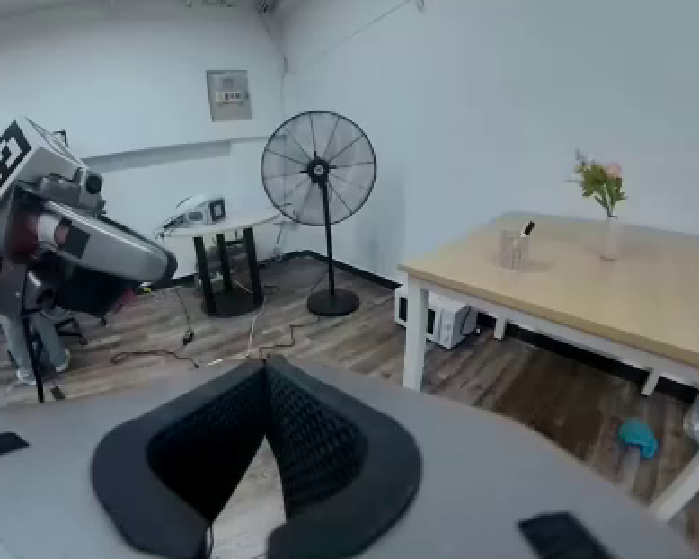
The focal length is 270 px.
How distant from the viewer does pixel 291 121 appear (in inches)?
61.19

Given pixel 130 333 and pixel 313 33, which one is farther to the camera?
pixel 313 33

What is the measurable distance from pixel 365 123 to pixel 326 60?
776 mm

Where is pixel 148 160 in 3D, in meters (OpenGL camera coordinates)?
(-1.835, 1.067, -1.872)

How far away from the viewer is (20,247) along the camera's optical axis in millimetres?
109

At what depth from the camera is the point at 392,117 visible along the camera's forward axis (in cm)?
177.6

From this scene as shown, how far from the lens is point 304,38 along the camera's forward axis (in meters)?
2.000

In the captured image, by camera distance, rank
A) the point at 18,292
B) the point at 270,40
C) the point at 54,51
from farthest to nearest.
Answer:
the point at 270,40
the point at 54,51
the point at 18,292

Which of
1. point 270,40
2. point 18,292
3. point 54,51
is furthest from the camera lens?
point 270,40

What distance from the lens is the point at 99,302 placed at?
15.7 centimetres

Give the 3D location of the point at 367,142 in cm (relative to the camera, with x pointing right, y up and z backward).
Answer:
(14.7, 84.6, -160.2)

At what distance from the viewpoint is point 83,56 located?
108.3cm

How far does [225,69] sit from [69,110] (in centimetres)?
162.2

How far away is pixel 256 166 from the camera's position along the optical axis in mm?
2612

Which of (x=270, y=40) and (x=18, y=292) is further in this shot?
(x=270, y=40)

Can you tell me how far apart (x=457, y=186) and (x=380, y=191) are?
65.2 centimetres

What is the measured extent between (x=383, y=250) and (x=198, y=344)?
1622mm

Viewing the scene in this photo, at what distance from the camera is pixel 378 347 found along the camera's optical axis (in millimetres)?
1753

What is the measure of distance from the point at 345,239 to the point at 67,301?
253.8cm

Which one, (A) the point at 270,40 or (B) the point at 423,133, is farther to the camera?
(A) the point at 270,40

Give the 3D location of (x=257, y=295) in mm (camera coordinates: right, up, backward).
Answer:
(-755, -154, -2205)

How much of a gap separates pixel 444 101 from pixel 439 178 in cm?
48.6

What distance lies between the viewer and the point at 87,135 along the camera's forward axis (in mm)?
1391
